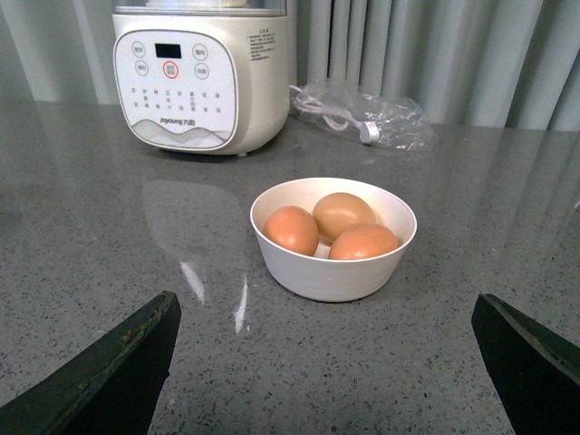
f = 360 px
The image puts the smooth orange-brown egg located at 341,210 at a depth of 11 inches.
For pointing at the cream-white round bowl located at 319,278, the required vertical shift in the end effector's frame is down.
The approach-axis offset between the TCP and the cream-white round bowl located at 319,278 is 4 inches.
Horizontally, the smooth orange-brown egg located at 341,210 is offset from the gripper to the right.
